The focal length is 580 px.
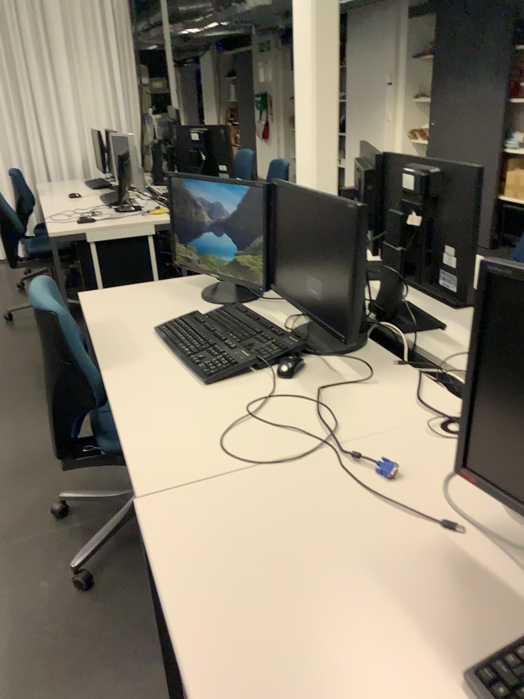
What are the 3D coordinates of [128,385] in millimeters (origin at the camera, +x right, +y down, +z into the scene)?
(-354, 115, 1546)

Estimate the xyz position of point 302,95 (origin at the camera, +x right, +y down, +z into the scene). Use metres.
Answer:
(0.25, -1.45, 3.40)

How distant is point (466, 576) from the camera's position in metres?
0.91

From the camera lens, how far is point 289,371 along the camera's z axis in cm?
157

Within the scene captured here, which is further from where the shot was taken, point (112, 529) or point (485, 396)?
point (112, 529)

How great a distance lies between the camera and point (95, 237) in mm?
3506

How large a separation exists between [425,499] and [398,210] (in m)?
1.01

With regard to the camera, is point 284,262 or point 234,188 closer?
point 284,262

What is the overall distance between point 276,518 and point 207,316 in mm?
978

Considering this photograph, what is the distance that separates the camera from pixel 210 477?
117 centimetres

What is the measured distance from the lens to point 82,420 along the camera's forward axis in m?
1.89

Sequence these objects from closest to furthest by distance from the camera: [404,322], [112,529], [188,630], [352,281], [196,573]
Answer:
[188,630]
[196,573]
[352,281]
[404,322]
[112,529]

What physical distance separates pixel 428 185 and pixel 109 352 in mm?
1078

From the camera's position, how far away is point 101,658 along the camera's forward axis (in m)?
1.63

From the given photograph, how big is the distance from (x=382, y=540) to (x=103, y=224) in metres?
3.04

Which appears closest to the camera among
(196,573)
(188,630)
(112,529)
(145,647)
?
(188,630)

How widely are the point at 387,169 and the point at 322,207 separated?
1.43 ft

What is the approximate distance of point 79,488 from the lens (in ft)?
7.39

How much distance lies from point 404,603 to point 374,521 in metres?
0.18

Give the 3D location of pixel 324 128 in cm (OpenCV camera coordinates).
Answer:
(37, -125, 338)

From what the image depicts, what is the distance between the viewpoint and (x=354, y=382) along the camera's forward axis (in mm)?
1506

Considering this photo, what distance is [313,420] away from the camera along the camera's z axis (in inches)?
53.0

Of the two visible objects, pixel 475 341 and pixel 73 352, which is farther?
pixel 73 352
